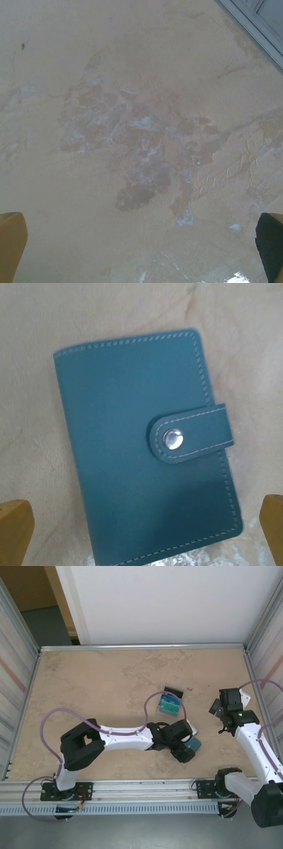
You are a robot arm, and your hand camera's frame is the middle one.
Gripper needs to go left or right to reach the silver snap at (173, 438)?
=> right
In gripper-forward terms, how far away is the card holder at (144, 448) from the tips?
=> roughly 23 millimeters
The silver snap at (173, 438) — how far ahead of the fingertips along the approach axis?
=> roughly 23 millimeters
